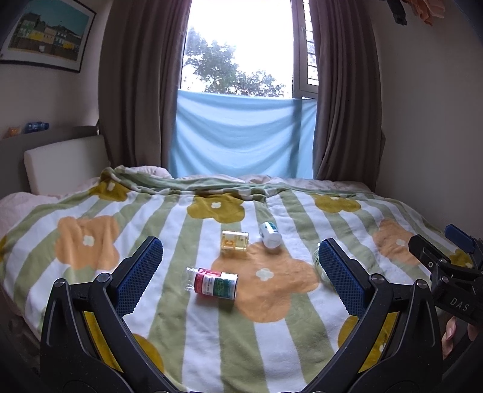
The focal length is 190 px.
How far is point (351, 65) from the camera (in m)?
0.999
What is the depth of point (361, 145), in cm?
113.5
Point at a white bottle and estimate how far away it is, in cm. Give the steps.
Position in the image: (270, 234)
Endpoints: (261, 239), (278, 231)
Apparent span = √((278 − 261)² + (239 − 231)²) = 19 px
True span ≈ 5.6 cm
Depth = focal length × true span / apparent span = 190 × 5.6 / 19 = 56.0 cm
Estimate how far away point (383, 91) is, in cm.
94.6
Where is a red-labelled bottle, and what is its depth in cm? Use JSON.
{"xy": [215, 282], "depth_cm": 33.0}
